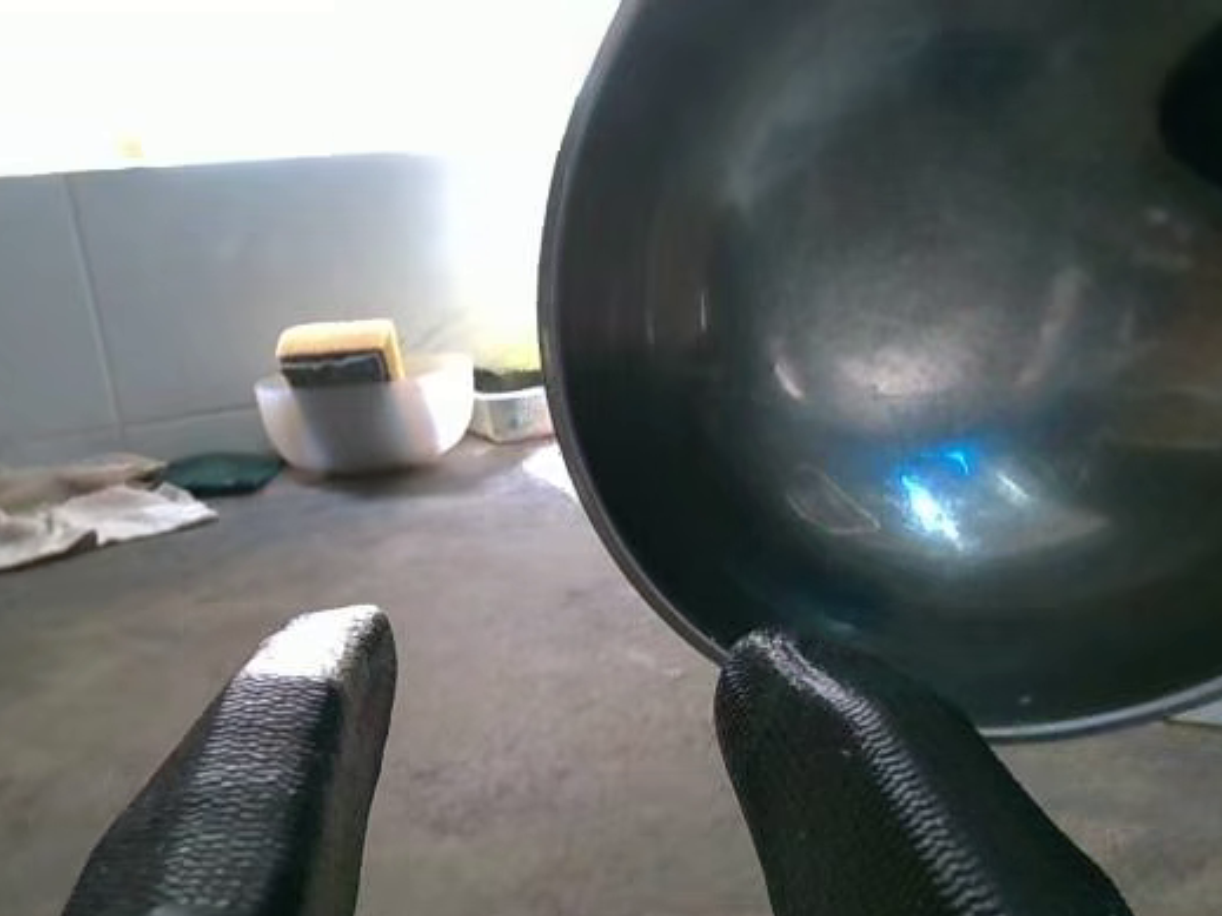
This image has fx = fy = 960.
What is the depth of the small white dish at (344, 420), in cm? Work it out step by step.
Real span ≈ 13.3 cm
Edge pixels: (267, 431), (472, 403)
Apparent span = √((472 - 267)² + (431 - 403)²) = 207 px
Distance = focal length · real span / apparent span = 960 · 13.3 / 207 = 61.7 cm
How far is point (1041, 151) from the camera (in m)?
0.178
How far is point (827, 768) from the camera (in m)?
0.076
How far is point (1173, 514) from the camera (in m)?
0.167
